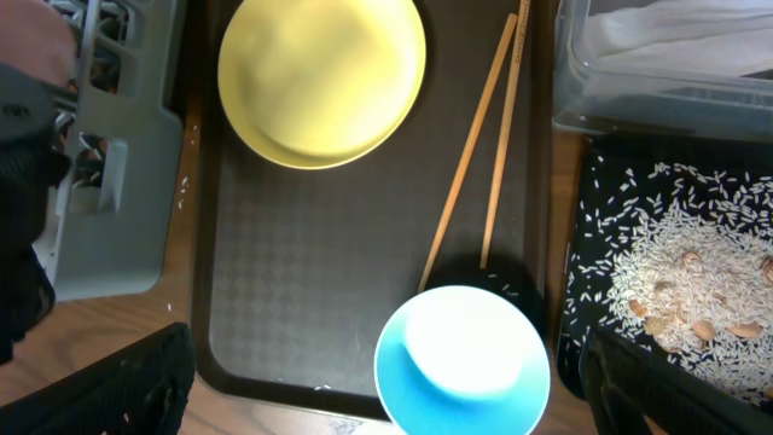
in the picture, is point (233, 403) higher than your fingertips No
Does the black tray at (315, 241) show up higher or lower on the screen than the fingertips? Higher
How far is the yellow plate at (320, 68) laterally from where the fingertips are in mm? 58 mm to the left
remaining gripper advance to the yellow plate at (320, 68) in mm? About 299 mm
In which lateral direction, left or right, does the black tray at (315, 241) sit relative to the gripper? Left
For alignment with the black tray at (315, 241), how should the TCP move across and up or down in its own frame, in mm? 60 mm to the left, 92 mm down
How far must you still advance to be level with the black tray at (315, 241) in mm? About 232 mm
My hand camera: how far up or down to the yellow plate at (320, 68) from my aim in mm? 46 mm up
